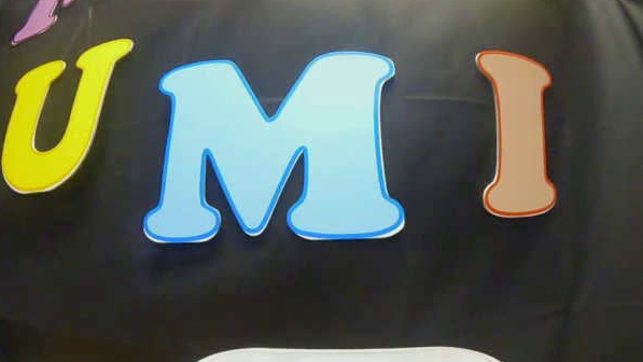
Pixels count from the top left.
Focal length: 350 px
1. Work out how far the spot at (586, 153) is from the camera's viewpoint. Measure in millimetres. A rough figure will do. Reply in plain English.
Depth: 483mm.
2. Work out how far the spot at (547, 13) is from the camera's viewpoint. Measure in millimetres. A rough figure will do. Reply in plain English.
Depth: 517mm.
3. Work out how far the spot at (92, 335) is from the camera's viewpoint. Measure in millimetres. A rough figure will do. Reply in plain English.
Depth: 414mm.
4. Work out how far the spot at (430, 151) is from the camera's viewpoint. Measure in millimetres. A rough figure will do. Reply in plain English.
Depth: 458mm.
5. Work out how far the spot at (436, 236) is from the camera's viewpoint. Measure in millimetres. A rough figure will do. Reply in plain English.
Depth: 450mm.
6. Work out how far the spot at (579, 13) is from the camera's viewpoint. Measure in millimetres. A rough figure will do. Reply in plain English.
Depth: 519mm.
